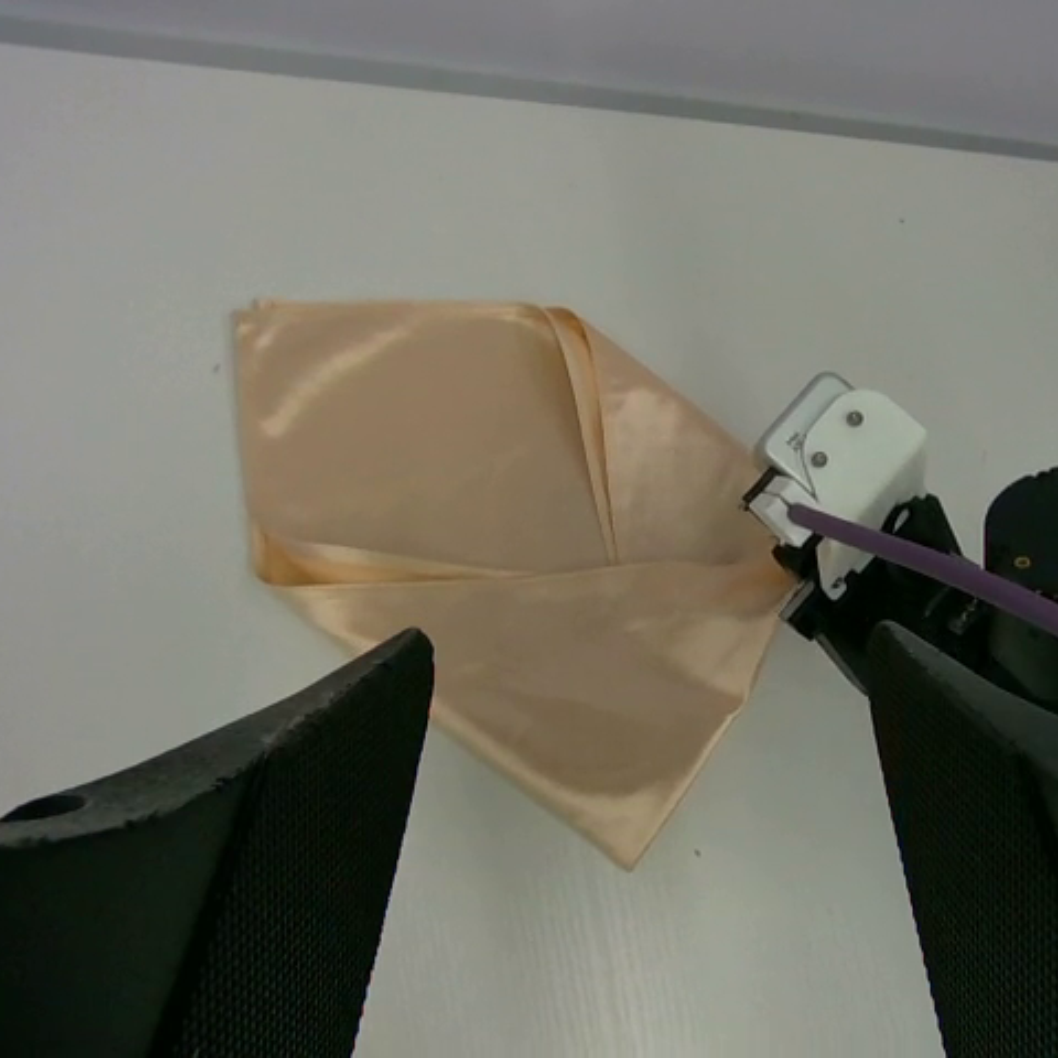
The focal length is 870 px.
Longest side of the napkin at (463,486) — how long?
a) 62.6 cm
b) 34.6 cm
b
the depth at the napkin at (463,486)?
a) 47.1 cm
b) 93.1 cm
a
